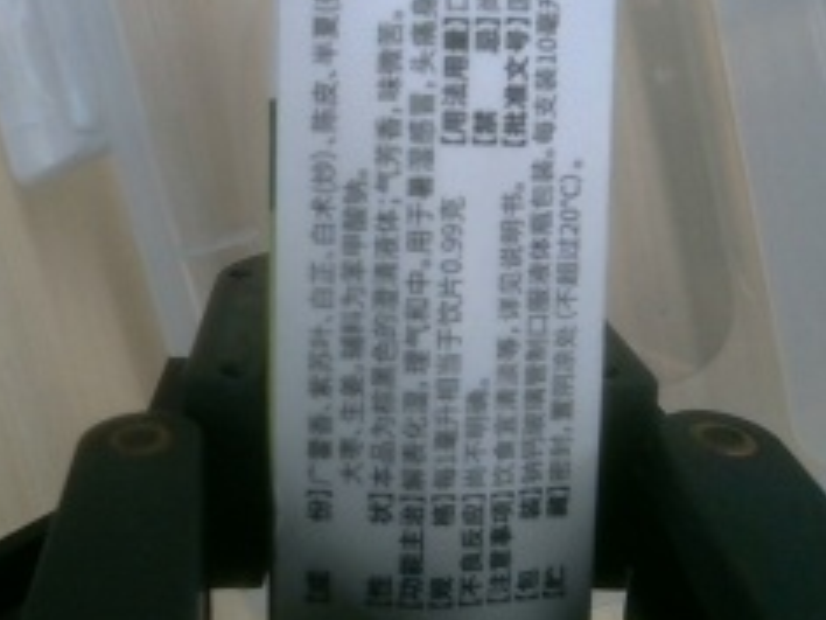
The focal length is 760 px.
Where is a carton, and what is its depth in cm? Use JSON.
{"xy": [449, 225], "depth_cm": 6.7}
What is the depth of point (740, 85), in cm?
27.1
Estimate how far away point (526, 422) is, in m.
0.069
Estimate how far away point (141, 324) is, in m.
0.263
